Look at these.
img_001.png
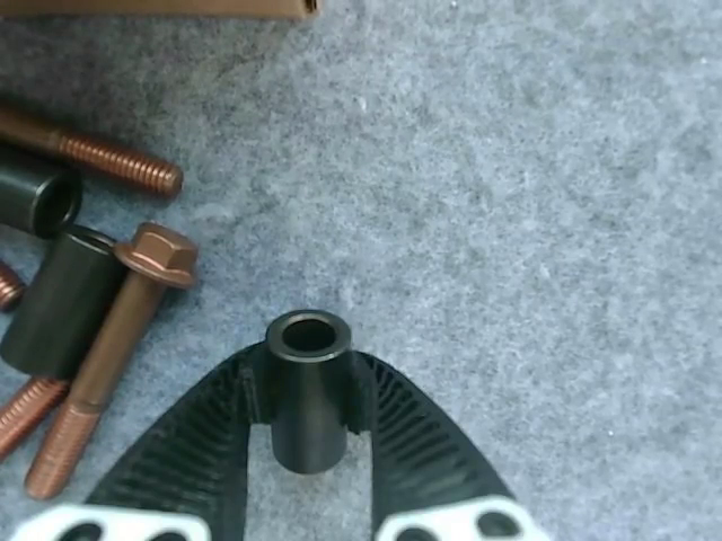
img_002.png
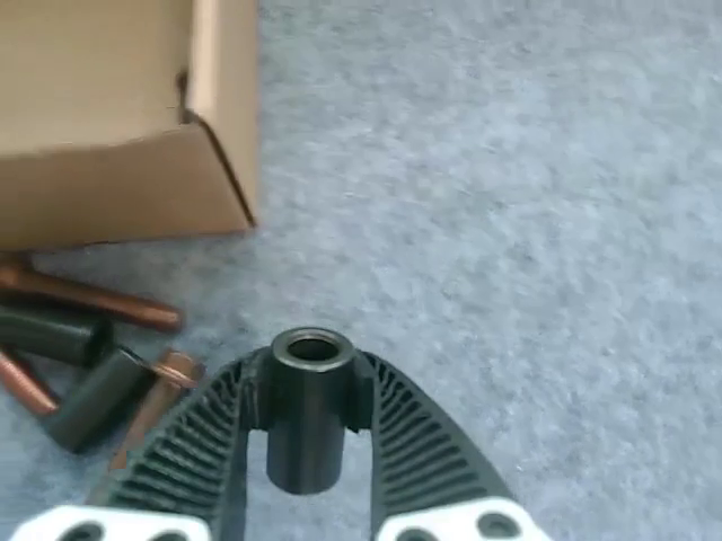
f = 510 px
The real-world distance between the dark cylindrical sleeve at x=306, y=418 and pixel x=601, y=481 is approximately 11.0 centimetres.
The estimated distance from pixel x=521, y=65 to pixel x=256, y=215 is 13.5 centimetres.
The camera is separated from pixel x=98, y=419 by 16.8 centimetres.
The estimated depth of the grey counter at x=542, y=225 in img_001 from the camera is 13.0 centimetres.
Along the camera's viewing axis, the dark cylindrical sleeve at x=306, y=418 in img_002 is 11.2 centimetres out.
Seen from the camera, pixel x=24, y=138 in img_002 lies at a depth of 23.7 centimetres.
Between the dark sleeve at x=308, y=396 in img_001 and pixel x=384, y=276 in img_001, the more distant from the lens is pixel x=384, y=276 in img_001.
